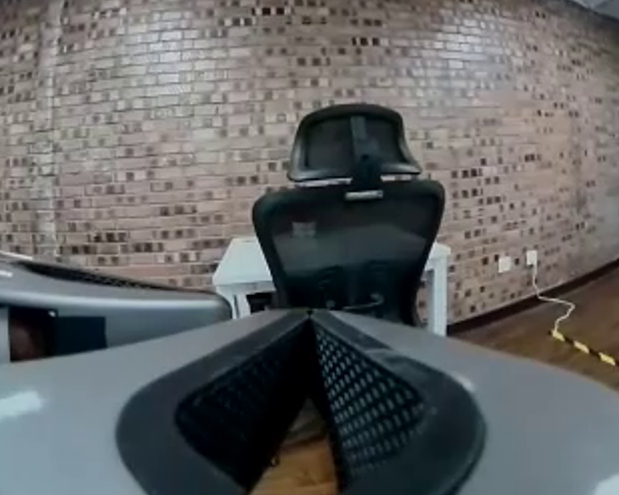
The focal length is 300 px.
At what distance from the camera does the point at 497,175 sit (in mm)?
1657

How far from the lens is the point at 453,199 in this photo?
1638 millimetres

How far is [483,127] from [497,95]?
0.26 m

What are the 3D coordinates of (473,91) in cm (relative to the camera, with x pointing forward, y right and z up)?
(151.8, 101.0, 89.2)

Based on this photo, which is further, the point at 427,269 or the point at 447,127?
the point at 447,127

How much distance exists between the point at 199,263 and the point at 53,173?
92.3 cm

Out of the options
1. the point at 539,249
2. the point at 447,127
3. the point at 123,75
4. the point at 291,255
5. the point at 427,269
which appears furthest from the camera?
the point at 539,249

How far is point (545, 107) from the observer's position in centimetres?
162.3

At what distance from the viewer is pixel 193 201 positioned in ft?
4.71

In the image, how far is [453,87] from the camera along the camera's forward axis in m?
1.49

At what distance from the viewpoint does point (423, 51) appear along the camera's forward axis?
4.662 feet

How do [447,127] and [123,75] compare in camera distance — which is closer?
[123,75]

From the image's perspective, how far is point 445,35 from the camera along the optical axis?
1.42 m

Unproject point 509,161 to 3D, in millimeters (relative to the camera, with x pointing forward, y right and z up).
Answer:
(1652, 1272, 480)

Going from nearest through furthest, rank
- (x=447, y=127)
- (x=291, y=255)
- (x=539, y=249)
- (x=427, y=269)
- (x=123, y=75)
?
(x=291, y=255) → (x=427, y=269) → (x=123, y=75) → (x=447, y=127) → (x=539, y=249)

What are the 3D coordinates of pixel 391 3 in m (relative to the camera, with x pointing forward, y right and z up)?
(1.329, 0.488, 1.374)

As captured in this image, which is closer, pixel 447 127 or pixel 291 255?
pixel 291 255

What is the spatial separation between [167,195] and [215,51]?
776mm

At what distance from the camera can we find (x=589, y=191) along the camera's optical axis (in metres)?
1.83

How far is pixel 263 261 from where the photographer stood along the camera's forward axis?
107.5 cm

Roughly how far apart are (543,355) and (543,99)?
1.64 m

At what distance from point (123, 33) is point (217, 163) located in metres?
0.89

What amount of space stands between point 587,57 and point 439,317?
2.53m
